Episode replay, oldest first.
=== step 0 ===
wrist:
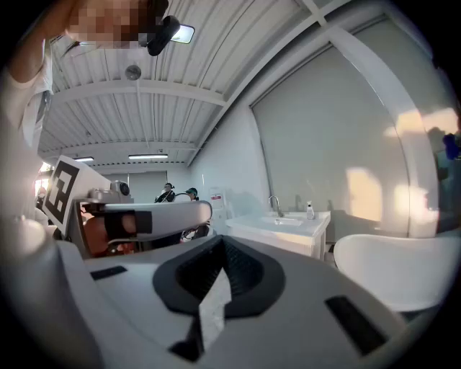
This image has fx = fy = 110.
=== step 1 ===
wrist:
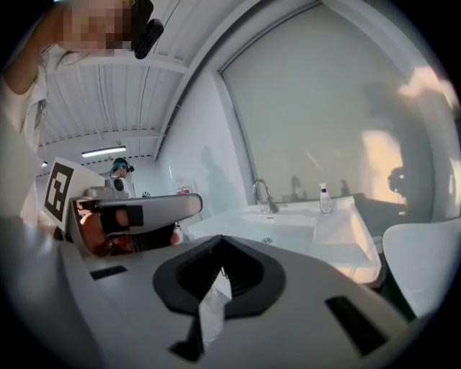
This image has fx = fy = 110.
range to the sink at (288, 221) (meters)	0.59
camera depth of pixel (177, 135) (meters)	1.93
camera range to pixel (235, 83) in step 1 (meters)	0.97
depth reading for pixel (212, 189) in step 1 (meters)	1.34
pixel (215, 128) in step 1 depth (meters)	1.13
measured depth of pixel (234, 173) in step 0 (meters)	1.93
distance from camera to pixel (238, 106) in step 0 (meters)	1.70
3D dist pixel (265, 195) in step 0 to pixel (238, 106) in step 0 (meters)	1.61
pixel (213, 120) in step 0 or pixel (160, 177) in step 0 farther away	pixel (160, 177) in step 0
